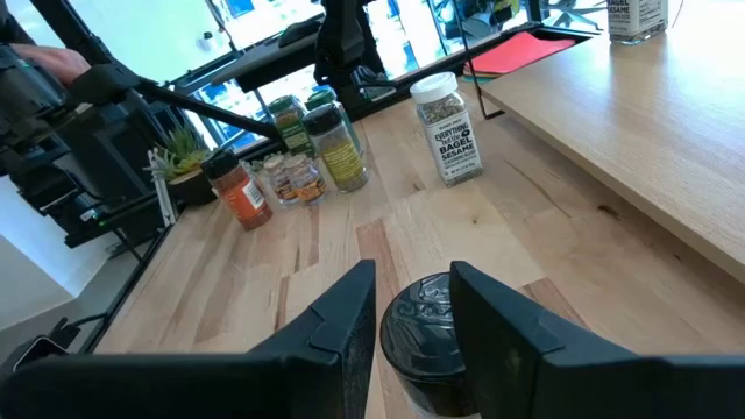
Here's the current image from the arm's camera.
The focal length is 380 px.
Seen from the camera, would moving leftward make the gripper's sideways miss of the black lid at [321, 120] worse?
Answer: No.
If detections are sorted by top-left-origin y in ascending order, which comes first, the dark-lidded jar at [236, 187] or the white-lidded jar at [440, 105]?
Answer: The white-lidded jar.
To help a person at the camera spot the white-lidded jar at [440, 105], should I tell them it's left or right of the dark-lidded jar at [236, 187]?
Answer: Right.
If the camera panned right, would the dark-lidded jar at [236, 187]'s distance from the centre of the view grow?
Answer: Yes.
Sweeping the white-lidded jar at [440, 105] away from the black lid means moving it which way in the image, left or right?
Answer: Right.
